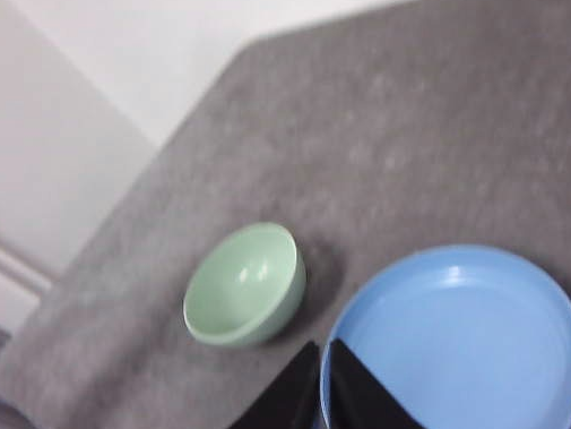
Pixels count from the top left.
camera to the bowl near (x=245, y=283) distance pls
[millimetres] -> roughly 566 millimetres
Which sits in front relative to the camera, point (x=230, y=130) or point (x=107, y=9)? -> point (x=230, y=130)
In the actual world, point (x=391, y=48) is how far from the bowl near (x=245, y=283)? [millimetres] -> roughly 406 millimetres
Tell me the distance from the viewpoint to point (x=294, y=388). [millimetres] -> roughly 95 millimetres
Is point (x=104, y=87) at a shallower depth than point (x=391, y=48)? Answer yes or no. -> no
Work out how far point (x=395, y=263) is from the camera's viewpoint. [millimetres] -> roughly 478 millimetres
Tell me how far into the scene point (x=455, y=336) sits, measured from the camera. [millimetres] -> roughly 395 millimetres
